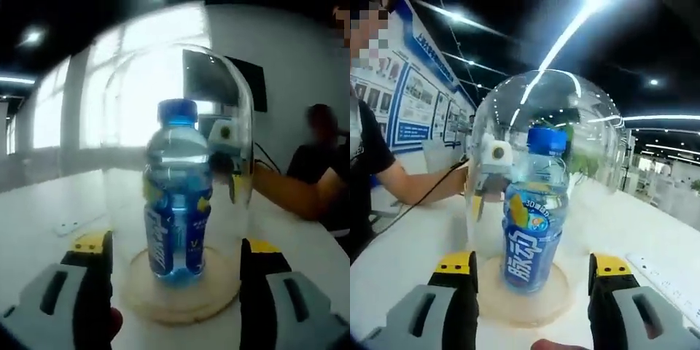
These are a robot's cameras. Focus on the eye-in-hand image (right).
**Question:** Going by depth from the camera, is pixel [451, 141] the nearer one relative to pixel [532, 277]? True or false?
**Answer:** False.

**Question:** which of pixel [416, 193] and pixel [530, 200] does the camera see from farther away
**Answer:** Pixel [416, 193].

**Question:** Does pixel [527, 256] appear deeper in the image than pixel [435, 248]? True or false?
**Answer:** False.

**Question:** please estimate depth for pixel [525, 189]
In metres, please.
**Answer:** 0.141 m.

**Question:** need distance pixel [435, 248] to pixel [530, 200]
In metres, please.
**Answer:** 0.235 m.

